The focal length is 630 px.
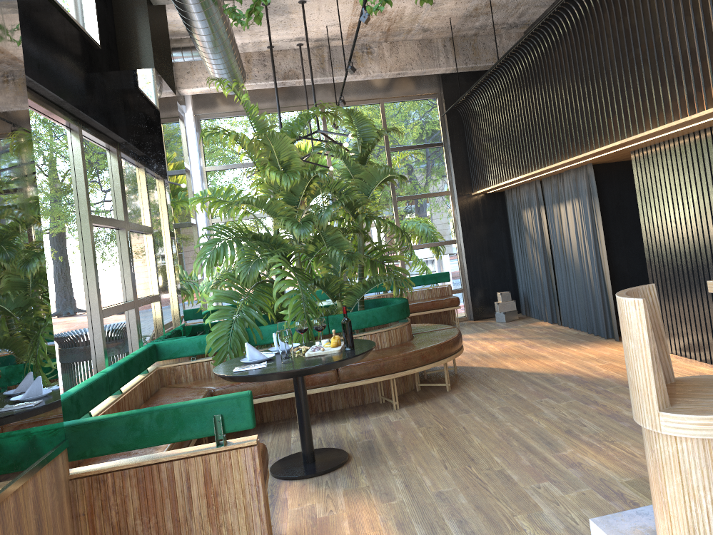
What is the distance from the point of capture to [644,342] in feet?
7.24

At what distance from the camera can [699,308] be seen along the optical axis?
213 inches

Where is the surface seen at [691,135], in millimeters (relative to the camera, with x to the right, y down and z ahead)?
(2858, -1116, 5111)

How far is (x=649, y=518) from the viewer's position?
2.64m

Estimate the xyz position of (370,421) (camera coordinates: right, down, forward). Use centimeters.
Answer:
(13, 126, 531)

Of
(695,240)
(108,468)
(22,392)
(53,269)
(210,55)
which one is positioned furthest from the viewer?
(210,55)

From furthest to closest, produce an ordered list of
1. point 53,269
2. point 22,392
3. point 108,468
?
1. point 53,269
2. point 108,468
3. point 22,392

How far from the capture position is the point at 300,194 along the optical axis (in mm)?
6344

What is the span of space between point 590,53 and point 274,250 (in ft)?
11.5

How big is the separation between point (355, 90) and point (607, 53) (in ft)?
17.4

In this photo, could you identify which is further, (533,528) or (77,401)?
(77,401)

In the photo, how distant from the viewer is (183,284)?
599 centimetres

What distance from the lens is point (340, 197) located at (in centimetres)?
610

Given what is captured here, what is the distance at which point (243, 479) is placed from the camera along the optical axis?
2952 millimetres

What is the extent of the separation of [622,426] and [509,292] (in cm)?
543

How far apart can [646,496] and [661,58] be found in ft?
10.6

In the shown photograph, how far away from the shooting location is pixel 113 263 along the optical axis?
5.46 meters

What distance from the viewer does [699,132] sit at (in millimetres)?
5013

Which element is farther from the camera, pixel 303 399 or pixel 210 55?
pixel 210 55

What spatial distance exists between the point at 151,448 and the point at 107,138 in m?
2.86

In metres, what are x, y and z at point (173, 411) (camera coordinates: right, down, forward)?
(-0.80, 0.63, 2.95)

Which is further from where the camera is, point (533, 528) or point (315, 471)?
point (315, 471)

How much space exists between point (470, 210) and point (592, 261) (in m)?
3.19
